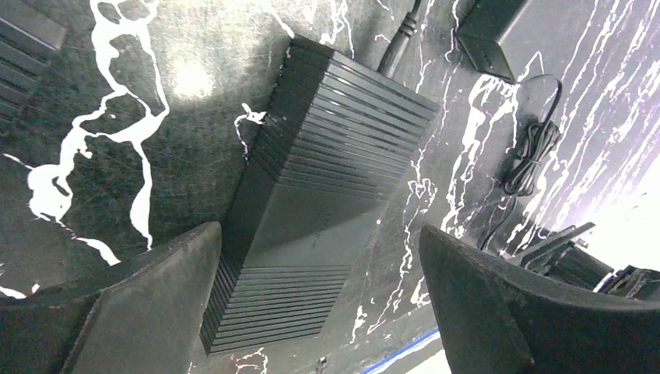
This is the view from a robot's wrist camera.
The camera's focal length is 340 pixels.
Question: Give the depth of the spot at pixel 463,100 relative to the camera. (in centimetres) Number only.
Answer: 20.0

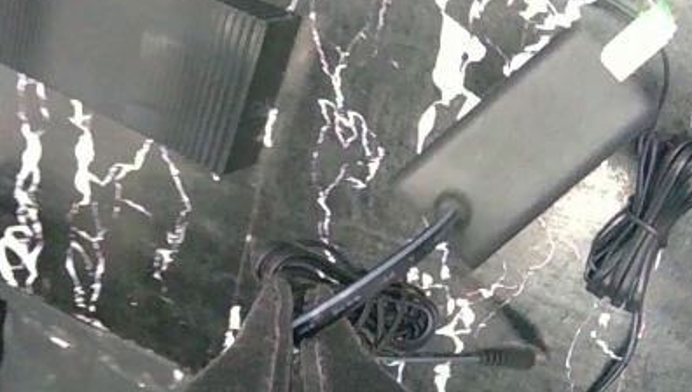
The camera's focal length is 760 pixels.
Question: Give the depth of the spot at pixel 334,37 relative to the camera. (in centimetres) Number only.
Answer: 30.0

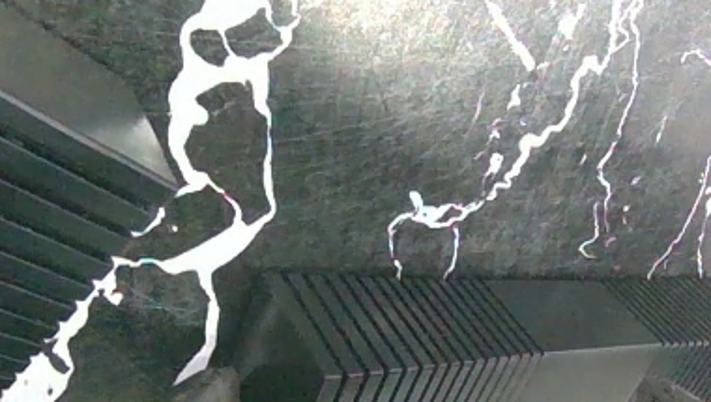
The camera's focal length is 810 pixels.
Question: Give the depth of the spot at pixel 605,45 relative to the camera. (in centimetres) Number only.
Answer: 15.3

